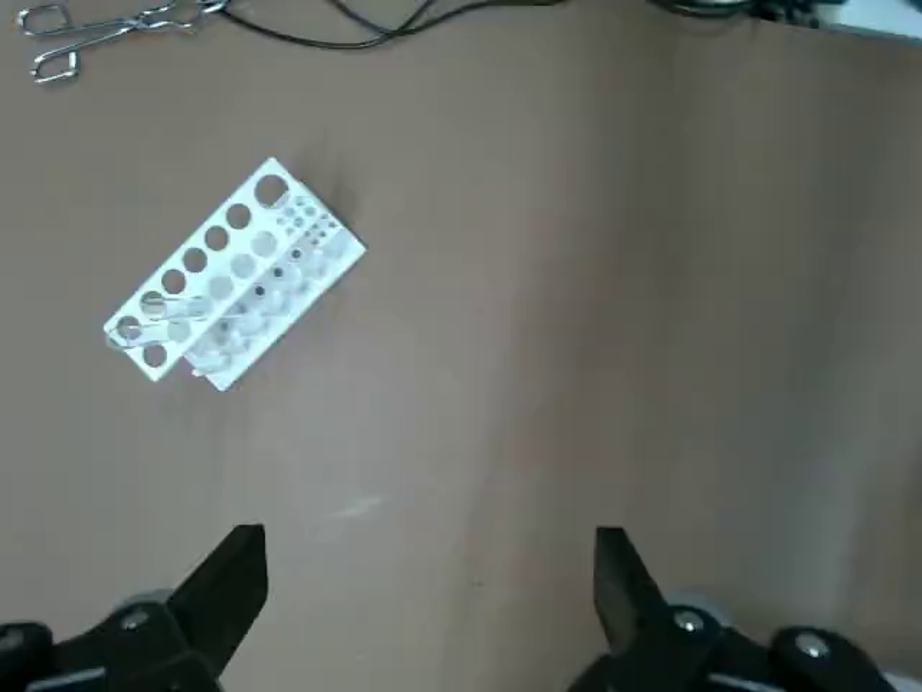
Prompt: What's the span of the white perforated rack along its longest direction, in mm?
Response: 219 millimeters

Prompt: Depth to the white perforated rack, please. I need it in mm.
Response: 496 millimeters

